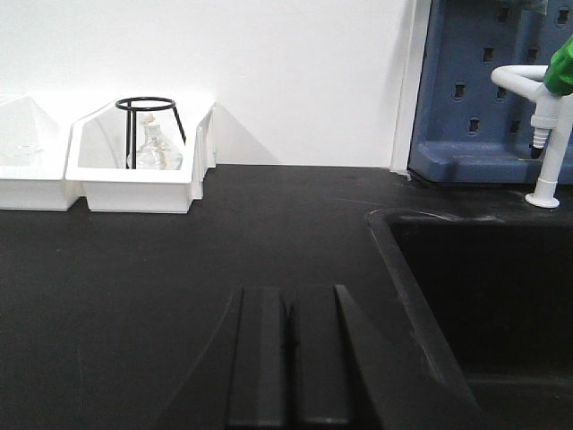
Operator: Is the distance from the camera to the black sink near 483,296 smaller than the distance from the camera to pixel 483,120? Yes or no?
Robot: Yes
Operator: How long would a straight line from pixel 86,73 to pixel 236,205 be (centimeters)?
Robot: 34.9 centimeters
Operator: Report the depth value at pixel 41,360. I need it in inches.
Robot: 13.7 inches
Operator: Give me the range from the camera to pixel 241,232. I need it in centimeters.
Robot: 55.3 centimeters
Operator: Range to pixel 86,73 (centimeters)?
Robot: 72.9 centimeters
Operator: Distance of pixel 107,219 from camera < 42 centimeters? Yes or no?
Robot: No
